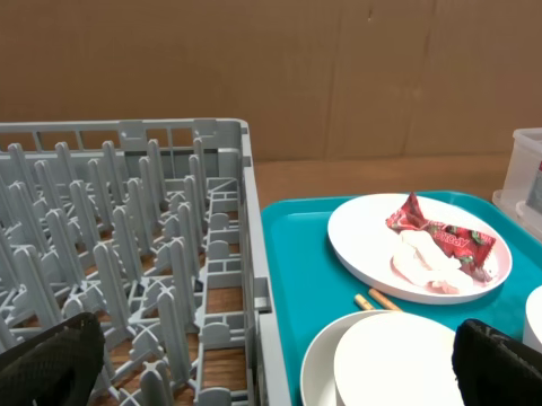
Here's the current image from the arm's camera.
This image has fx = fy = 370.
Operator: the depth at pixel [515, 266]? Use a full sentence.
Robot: From the viewpoint of this photo, pixel [515, 266] is 37.8 cm away.
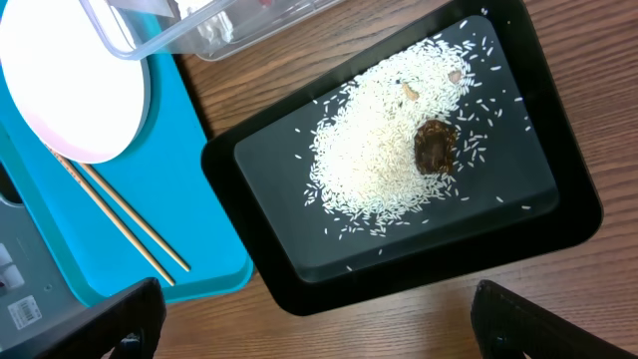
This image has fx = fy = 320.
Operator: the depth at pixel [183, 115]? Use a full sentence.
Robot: From the viewpoint of this photo, pixel [183, 115] is 32.8 cm away.
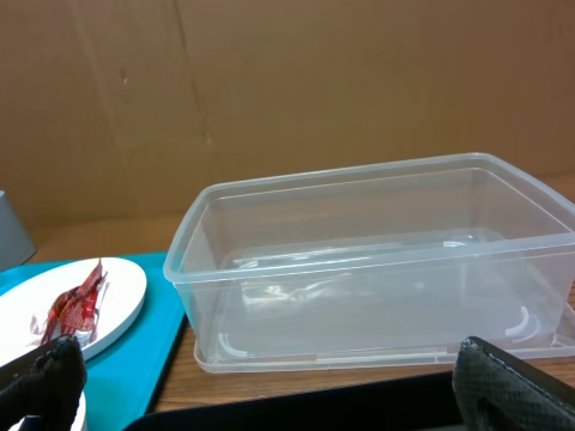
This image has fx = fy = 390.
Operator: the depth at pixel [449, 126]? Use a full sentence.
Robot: From the viewpoint of this photo, pixel [449, 126] is 57.3 cm away.
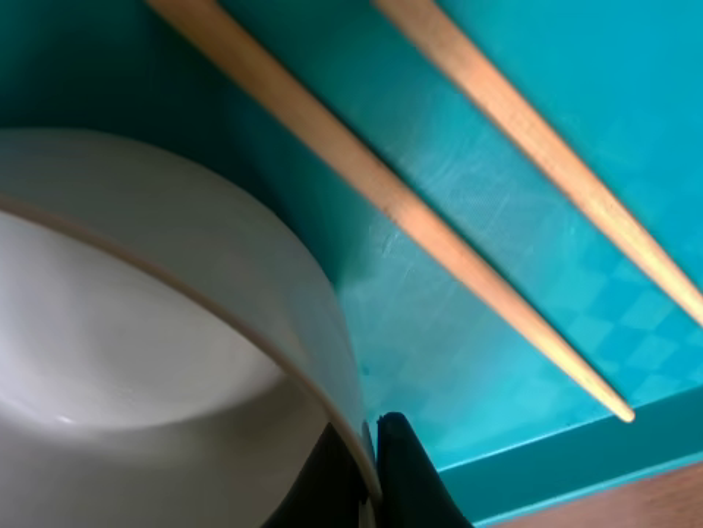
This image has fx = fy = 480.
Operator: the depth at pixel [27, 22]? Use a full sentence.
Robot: From the viewpoint of this photo, pixel [27, 22] is 8.0 cm away.
